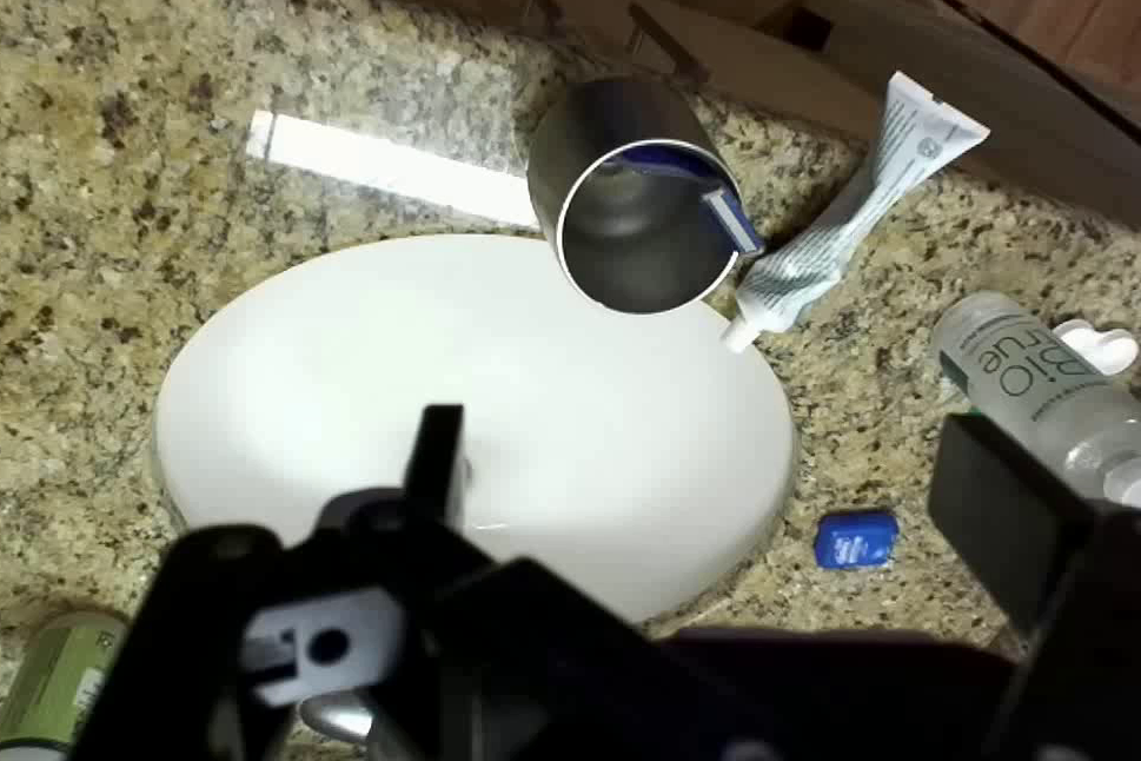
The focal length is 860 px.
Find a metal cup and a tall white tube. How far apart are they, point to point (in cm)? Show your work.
Metal cup: pixel (649, 235), depth ≈ 42.9 cm
Tall white tube: pixel (927, 132), depth ≈ 42.9 cm
Gap in the image plane ≈ 14.7 cm
Depth gap = 42.9 - 42.9 = 0.0 cm
Distance = √(gap in the image plane² + depth gap²) = √(14.7² + 0.0²) = 14.7 cm
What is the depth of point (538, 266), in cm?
49.7
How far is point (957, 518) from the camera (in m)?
0.153
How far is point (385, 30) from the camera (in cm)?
41.2
